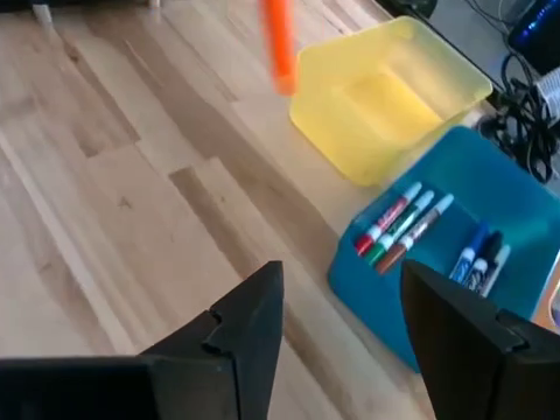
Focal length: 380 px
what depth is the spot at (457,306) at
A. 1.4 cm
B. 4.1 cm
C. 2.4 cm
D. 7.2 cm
D
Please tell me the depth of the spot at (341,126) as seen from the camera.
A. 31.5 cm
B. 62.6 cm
A
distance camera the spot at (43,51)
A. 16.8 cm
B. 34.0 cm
B
